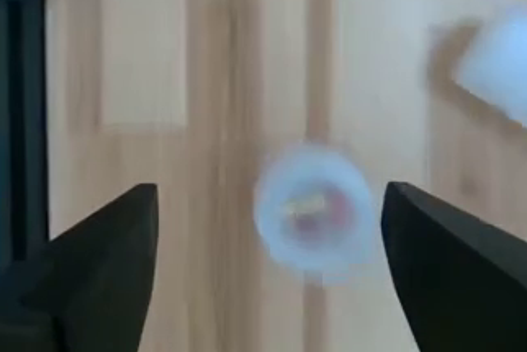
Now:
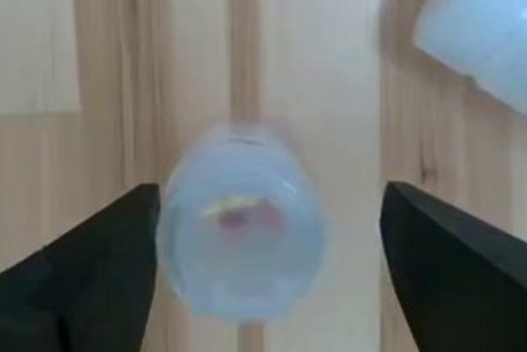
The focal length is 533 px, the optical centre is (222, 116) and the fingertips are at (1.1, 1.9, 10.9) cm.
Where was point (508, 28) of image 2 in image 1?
out of view
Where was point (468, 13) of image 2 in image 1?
[499, 60]
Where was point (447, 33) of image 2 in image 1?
[482, 75]
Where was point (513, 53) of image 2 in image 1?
out of view
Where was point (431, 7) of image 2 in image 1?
[469, 54]
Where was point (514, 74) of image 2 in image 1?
out of view
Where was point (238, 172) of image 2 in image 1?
[310, 179]
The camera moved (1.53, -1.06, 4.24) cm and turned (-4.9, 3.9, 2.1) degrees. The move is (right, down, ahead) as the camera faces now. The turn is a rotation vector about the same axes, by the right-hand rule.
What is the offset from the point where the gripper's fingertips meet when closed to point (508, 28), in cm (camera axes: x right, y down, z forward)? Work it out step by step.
Match in image 1: out of view, so can't triangulate
Depth ≈ 12.4 cm
Right of the camera = (x − centre x) × depth ÷ focal length = (508 − 222) × 12.4 ÷ 533 = 6.7 cm
Down from the camera = (y − centre y) × depth ÷ focal length = (28 − 116) × 12.4 ÷ 533 = -2.0 cm
From the fingertips = (right, down, depth) − fingertips = (6.7, -2.0, 12.4) − (1.1, 1.9, 10.9) = (5.6, -3.9, 1.5) cm
Is that point where the fingertips would close? no
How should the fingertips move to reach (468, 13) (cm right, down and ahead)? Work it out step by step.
Match in image 1: (499, 60)
Lens distortion: small
Without the rotation = (499, 60) rotated by (4.9, -3.9, -2.1) degrees = (455, 7)
Shift in x = 455 − 468 = -13 px
Pixels from centre = 455 − 222 = 233 px
Depth = (focal length × move right − pixels from centre × move ahead) ÷ shift = (533 × 1.53 − 233 × 4.24) ÷ (-13) = (815.49 − 987.92) ÷ (-13) = -172.43 ÷ (-13) = 13.3 cm
Right of the camera = (x − centre x) × depth ÷ focal length = (468 − 222) × 13.3 ÷ 533 = 6.1 cm
Down from the camera = (y − centre y) × depth ÷ focal length = (13 − 116) × 13.3 ÷ 533 = -2.6 cm
From the fingertips = (right, down, depth) − fingertips = (6.1, -2.6, 13.3) − (1.1, 1.9, 10.9) = (5.0, -4.5, 2.4) cm
Is that point where the fingertips would close? no
